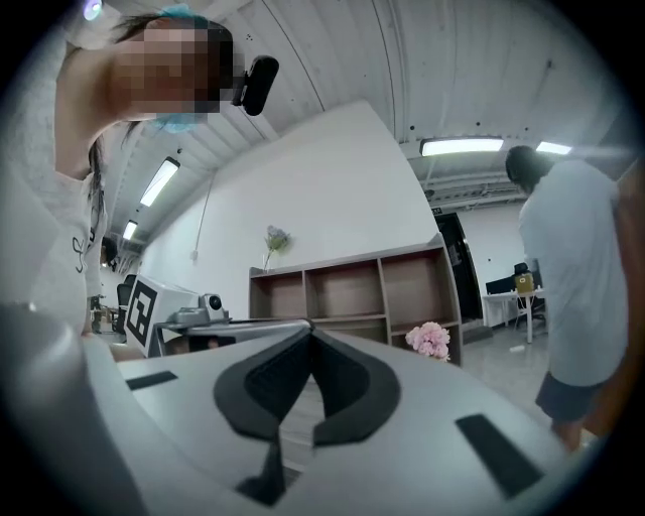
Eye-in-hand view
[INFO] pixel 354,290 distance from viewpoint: 668 millimeters
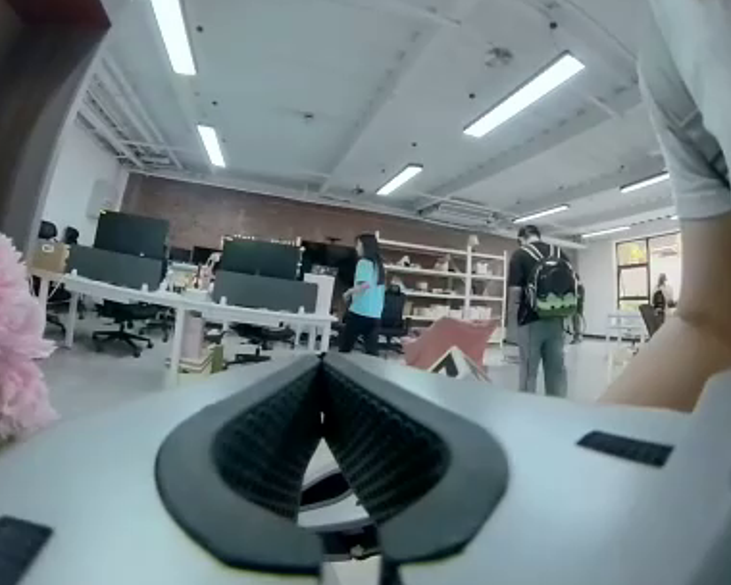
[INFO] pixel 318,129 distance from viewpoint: 3195 millimeters
